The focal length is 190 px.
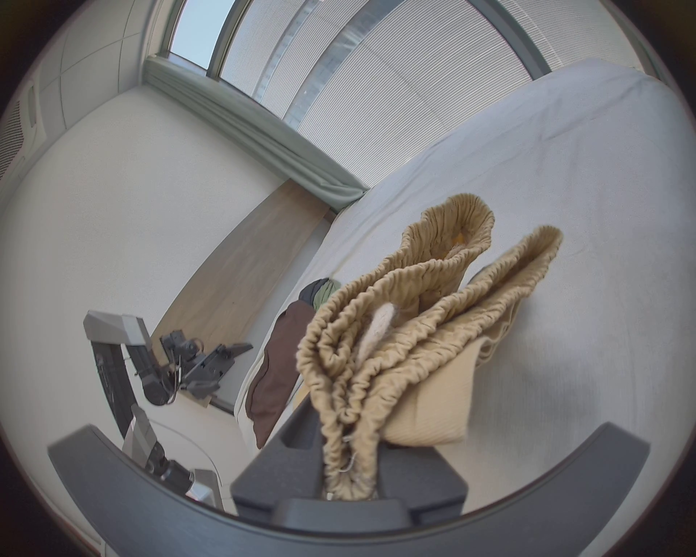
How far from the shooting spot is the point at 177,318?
0.692 metres

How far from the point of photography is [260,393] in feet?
1.501

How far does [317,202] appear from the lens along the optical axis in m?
1.369

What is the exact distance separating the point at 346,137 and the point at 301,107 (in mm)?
383

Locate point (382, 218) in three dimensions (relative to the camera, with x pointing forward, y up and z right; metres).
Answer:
(0.645, 0.215, 0.127)

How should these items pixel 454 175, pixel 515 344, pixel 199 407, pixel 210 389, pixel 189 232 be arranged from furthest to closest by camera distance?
pixel 189 232, pixel 199 407, pixel 454 175, pixel 210 389, pixel 515 344

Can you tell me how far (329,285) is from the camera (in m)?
0.564

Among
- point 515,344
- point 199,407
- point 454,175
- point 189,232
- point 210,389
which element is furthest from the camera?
point 189,232

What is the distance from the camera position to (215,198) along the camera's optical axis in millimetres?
971

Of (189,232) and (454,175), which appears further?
(189,232)

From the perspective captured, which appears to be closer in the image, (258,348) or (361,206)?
(258,348)

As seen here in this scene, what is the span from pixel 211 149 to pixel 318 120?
31.64 inches

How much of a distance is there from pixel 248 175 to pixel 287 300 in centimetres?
95.6

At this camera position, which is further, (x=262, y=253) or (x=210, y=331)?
(x=262, y=253)

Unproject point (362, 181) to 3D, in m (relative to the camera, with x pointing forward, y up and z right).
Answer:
(1.242, 0.691, 0.109)

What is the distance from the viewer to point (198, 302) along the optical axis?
0.772 metres

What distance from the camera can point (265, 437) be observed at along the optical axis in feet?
1.182

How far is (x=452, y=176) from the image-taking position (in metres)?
0.449

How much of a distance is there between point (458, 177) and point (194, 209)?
129.1cm

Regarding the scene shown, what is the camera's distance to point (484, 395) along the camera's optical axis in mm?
143

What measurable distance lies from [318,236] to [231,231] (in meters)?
0.575

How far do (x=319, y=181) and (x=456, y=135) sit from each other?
87.4 cm

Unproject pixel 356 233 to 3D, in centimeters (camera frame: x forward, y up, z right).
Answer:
(76.1, 18.9, 3.9)
